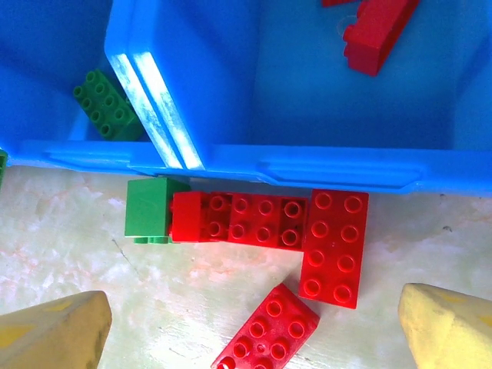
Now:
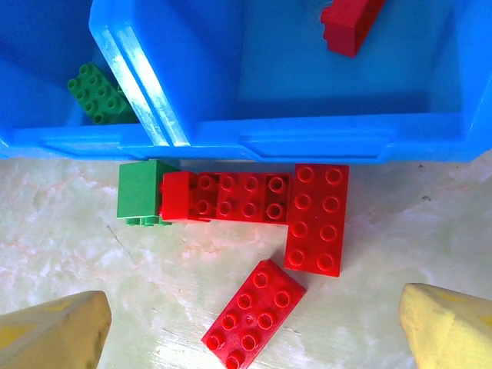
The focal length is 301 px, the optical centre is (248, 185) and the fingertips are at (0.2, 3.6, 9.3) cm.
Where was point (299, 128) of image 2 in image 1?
[322, 159]
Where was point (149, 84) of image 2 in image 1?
[164, 106]
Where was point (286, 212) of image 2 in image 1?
[301, 238]
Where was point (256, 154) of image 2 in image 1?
[272, 178]
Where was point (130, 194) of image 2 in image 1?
[139, 212]
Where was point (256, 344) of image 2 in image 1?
out of view
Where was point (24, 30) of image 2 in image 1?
[27, 33]
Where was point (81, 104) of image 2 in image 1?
[87, 113]
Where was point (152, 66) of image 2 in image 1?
[169, 90]
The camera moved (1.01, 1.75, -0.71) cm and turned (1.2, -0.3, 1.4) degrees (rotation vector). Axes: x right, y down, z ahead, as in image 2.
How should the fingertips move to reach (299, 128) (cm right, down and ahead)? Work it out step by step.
Same point in image 1: (322, 159)
Lens distortion: small
Corrected for the turn = (322, 159) rotated by (-1.2, 0.3, -1.4) degrees = (323, 163)
Disparity in y = 163 - 128 = 35 px
Pixels from centre = 163 - 185 = -22 px
Depth = (focal length * move down - pixels from centre * move ahead) / disparity = (301 * 1.75 - (-22) * (-0.71)) / 35 = (526.75 - 15.62) / 35 = 511.13 / 35 = 14.6 cm
Right of the camera = (x - centre x) * depth / focal length = (299 - 248) * 14.6 / 301 = 2.5 cm
Down from the camera = (y - centre y) * depth / focal length = (128 - 185) * 14.6 / 301 = -2.8 cm
From the fingertips = (right, down, depth) - fingertips = (2.5, -2.8, 14.6) - (0.2, 3.6, 9.3) = (2.3, -6.4, 5.3) cm
Between the fingers? no
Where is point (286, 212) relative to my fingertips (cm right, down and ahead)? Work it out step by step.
Same point in image 1: (301, 238)
Lens distortion: small
Corrected for the turn = (301, 238) rotated by (-1.2, 0.3, -1.4) degrees = (304, 243)
Disparity in y = 243 - 212 = 31 px
Pixels from centre = 243 - 185 = 58 px
Depth = (focal length * move down - pixels from centre * move ahead) / disparity = (301 * 1.75 - 58 * (-0.71)) / 31 = (526.75 - (-41.18)) / 31 = 567.93 / 31 = 18.3 cm
Right of the camera = (x - centre x) * depth / focal length = (286 - 248) * 18.3 / 301 = 2.3 cm
Down from the camera = (y - centre y) * depth / focal length = (212 - 185) * 18.3 / 301 = 1.6 cm
From the fingertips = (right, down, depth) - fingertips = (2.3, 1.6, 18.3) - (0.2, 3.6, 9.3) = (2.1, -2.0, 9.0) cm
Between the fingers? no
